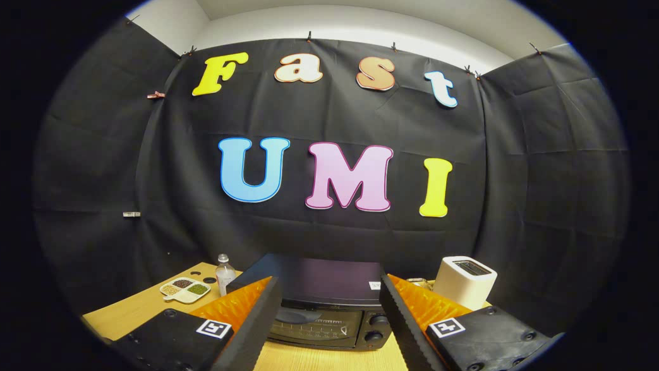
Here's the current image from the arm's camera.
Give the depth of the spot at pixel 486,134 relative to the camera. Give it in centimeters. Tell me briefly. From the viewpoint of this photo, the spot at pixel 486,134 is 90 centimeters away.
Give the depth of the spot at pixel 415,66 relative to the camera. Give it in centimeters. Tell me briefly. From the viewpoint of this photo, the spot at pixel 415,66 is 92 centimeters away.
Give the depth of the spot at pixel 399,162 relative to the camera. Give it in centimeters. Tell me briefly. From the viewpoint of this photo, the spot at pixel 399,162 is 88 centimeters away.
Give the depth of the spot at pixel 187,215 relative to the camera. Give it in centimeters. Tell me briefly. From the viewpoint of this photo, the spot at pixel 187,215 is 79 centimeters away.
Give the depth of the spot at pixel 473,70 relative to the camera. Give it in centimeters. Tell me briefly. From the viewpoint of this photo, the spot at pixel 473,70 is 91 centimeters away.
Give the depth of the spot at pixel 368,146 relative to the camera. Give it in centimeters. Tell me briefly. From the viewpoint of this photo, the spot at pixel 368,146 is 88 centimeters away.
